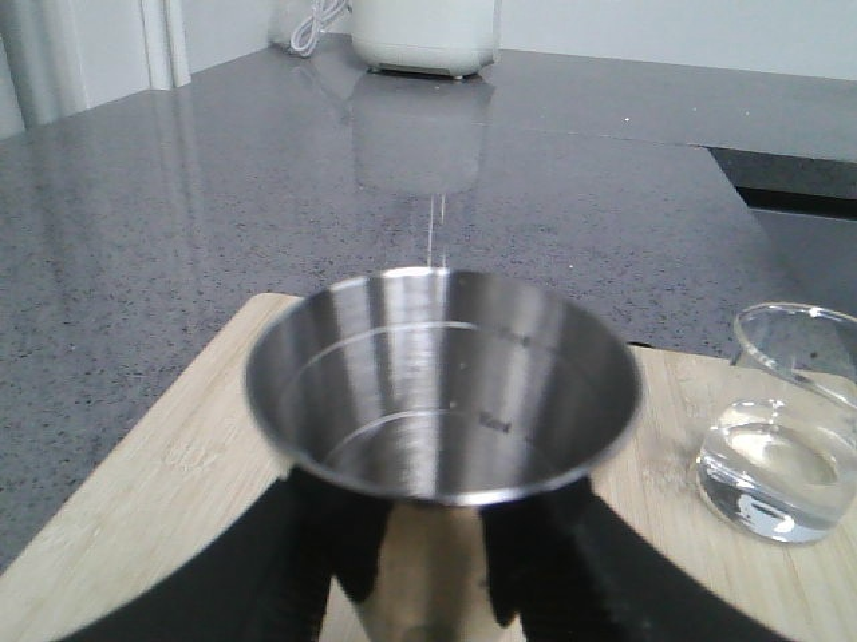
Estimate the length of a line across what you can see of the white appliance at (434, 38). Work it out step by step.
Physical size ~ 20.6 cm
Endpoints: (352, 38), (498, 38)
Size in pixels = 498 - 352 = 146 px
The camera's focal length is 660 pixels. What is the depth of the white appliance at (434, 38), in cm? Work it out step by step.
Depth = focal length * physical size / size in pixels = 660 * 20.6 / 146 = 93.1 cm
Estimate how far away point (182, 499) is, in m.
0.21
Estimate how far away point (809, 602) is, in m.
0.19
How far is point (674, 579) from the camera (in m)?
0.07
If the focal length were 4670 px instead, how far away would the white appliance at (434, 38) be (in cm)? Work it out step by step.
Depth = focal length * physical size / size in pixels = 4670 * 20.6 / 146 = 658.9 cm
